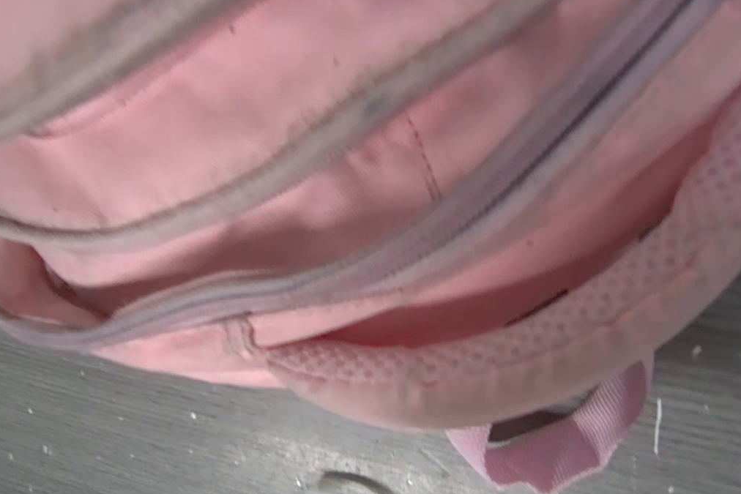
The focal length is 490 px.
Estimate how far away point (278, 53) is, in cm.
10.6
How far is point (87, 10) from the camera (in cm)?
9.4
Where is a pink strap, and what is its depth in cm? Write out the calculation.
Position in the image: (561, 451)
Edge pixels: (478, 471), (640, 411)
Apparent size = √((640 − 478)² + (471 − 411)²) = 173 px
True size ≈ 5.3 cm
Distance from the camera = focal length × true size / apparent size = 490 × 5.3 / 173 = 15.0 cm
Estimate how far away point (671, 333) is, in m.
0.10
